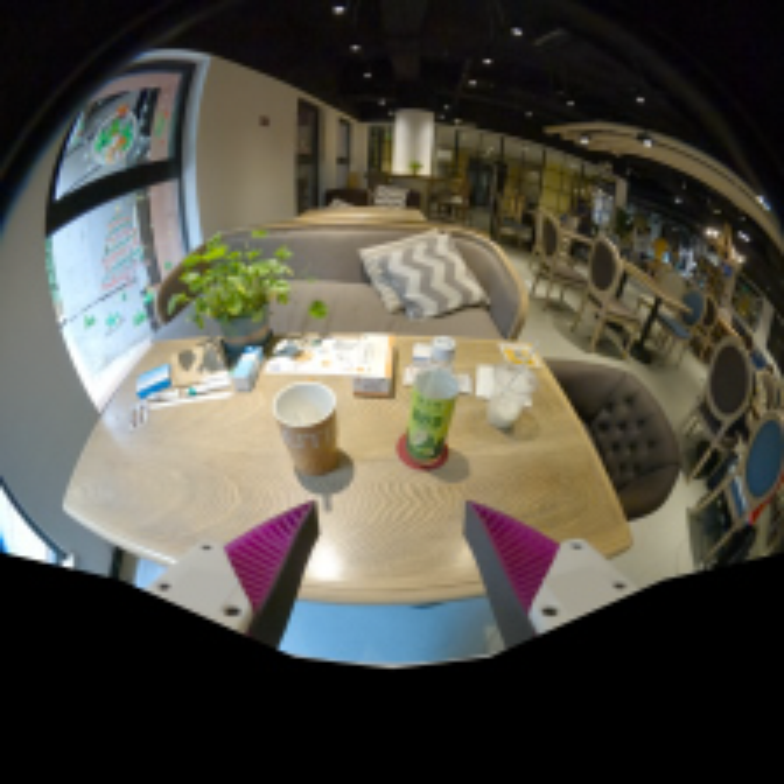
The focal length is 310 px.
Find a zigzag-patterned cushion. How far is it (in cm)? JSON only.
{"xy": [425, 274], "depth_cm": 131.8}
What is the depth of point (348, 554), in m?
0.373
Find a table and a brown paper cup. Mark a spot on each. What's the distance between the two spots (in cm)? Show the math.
Table: pixel (211, 491), depth ~ 41.9 cm
Brown paper cup: pixel (309, 428), depth ~ 38.5 cm
Gap in the image plane ~ 22.4 cm
Depth gap = 41.9 - 38.5 = 3.4 cm
Straight-line distance = sqrt(gap in the image plane**2 + depth gap**2) = sqrt(22.4**2 + 3.4**2) = 22.7 cm
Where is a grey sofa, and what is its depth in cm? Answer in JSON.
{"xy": [351, 281], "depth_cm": 158.9}
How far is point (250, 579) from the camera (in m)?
0.077
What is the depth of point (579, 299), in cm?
327.4
